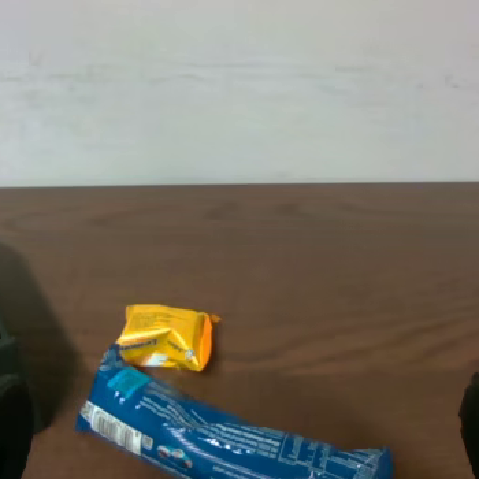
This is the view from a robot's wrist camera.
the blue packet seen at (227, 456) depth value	22.2 centimetres
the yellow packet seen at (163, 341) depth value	30.8 centimetres
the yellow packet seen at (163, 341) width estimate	4.1 centimetres
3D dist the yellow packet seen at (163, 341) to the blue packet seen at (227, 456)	10.6 centimetres
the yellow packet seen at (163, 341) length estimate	6.2 centimetres
